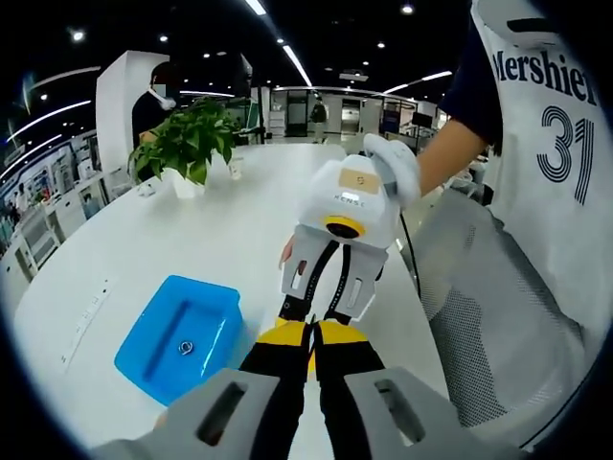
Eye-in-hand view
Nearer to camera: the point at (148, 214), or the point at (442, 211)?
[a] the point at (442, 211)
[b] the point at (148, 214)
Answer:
a
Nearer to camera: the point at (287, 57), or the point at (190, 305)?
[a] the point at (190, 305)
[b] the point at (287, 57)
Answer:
a
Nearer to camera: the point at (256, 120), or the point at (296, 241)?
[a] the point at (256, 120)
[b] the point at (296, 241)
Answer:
b
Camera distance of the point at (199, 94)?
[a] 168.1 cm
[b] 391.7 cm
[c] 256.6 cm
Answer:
b
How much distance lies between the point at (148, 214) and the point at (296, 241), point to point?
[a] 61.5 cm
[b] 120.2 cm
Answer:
a
